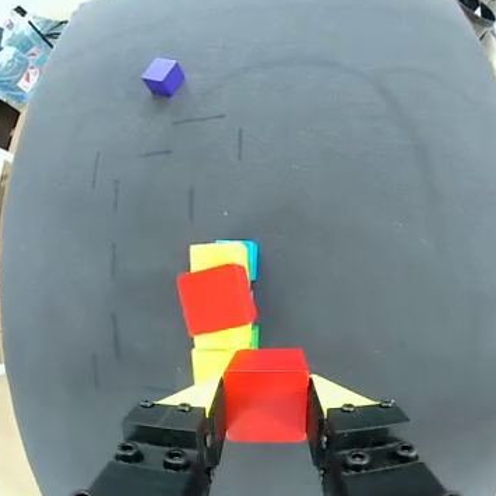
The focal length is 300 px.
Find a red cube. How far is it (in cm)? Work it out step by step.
Position in the image: (215, 295)
Edges: (209, 268), (223, 328)
Apparent size = sqrt((223 - 209)^2 + (328 - 268)^2) = 62 px
Physical size ≈ 2.8 cm
Depth = focal length * physical size / apparent size = 300 * 2.8 / 62 = 13.5 cm
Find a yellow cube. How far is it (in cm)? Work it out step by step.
Position in the image: (206, 254)
Edges: (190, 257), (248, 257)
Apparent size = 248 - 190 = 58 px
Physical size ≈ 3.3 cm
Depth = focal length * physical size / apparent size = 300 * 3.3 / 58 = 17.1 cm
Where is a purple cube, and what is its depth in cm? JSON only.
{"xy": [162, 76], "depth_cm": 23.9}
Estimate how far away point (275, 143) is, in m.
0.257
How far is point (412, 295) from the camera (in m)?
0.240
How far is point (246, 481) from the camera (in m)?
0.241
